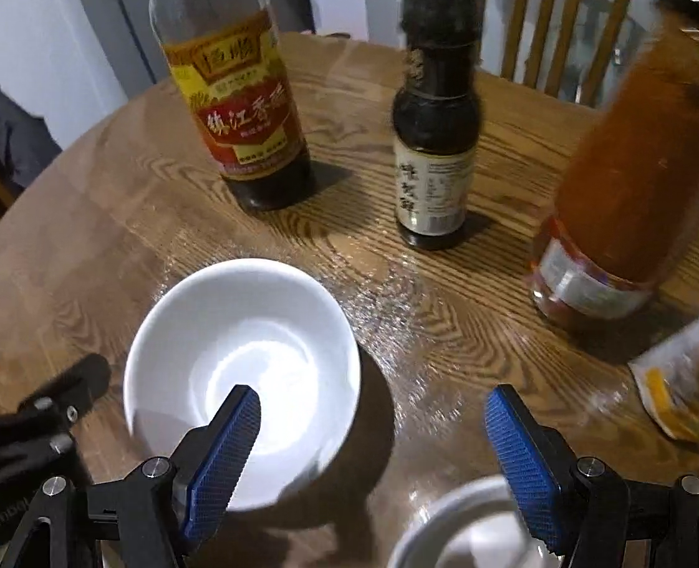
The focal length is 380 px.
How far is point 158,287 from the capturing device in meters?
0.248

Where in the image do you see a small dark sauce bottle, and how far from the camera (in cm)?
[434,125], 15.5 cm

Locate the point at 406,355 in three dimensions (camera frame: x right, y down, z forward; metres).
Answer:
(0.030, 0.038, 0.203)

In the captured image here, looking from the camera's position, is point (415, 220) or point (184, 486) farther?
point (415, 220)

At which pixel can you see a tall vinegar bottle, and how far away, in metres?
(235, 81), 0.172 metres

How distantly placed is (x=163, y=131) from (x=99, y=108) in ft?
5.341

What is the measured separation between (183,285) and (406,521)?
0.161 metres

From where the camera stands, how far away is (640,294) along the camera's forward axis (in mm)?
137

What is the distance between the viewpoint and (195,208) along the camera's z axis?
281 millimetres

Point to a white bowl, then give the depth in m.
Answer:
(244, 361), 0.204 m

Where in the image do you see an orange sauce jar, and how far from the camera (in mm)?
(640, 162), 101 mm

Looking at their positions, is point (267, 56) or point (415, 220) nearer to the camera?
point (267, 56)

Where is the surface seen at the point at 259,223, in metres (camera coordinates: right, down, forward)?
(-0.063, -0.042, 0.263)

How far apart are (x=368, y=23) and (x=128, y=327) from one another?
119.9 cm

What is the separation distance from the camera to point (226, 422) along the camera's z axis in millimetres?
95

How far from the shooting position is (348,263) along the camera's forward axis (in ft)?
0.778

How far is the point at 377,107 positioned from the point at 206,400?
272 millimetres

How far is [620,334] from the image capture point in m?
0.188

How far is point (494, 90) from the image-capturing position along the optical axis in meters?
0.317

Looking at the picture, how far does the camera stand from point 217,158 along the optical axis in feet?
0.728

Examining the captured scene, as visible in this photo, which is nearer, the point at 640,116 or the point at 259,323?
the point at 640,116
